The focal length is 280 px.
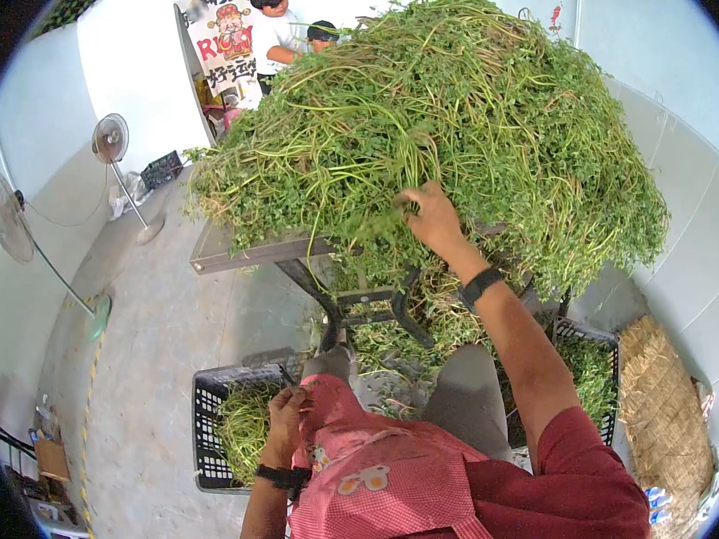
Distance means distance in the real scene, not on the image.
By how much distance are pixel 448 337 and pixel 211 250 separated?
3.082ft

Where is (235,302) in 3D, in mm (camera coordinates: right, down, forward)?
(-635, 164, 1311)

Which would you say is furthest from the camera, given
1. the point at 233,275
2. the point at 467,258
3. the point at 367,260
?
the point at 233,275

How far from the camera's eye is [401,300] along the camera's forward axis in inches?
31.86

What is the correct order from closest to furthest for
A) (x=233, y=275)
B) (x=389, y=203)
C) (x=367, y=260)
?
1. (x=389, y=203)
2. (x=367, y=260)
3. (x=233, y=275)

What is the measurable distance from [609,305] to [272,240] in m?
1.512

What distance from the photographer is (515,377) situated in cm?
27.2

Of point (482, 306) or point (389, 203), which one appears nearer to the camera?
point (482, 306)

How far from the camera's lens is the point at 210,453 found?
694 millimetres

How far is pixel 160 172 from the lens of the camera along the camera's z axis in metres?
2.708

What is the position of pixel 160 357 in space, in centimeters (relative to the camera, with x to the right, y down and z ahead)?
(-105.0, 44.8, 112.0)

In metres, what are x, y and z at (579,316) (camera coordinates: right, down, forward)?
(1.183, 0.248, 1.129)

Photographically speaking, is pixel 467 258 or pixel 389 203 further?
pixel 389 203

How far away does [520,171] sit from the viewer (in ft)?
1.578

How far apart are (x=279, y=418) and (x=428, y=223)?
1.268ft

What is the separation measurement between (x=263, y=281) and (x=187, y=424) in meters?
0.820

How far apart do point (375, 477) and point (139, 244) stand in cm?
247.3

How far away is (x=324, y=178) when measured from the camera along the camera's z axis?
1.511ft

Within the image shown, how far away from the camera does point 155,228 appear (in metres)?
1.974

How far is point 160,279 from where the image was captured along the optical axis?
1.454 m

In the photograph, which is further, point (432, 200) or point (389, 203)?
point (389, 203)

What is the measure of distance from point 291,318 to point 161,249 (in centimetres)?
137.5

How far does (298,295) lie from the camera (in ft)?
4.355
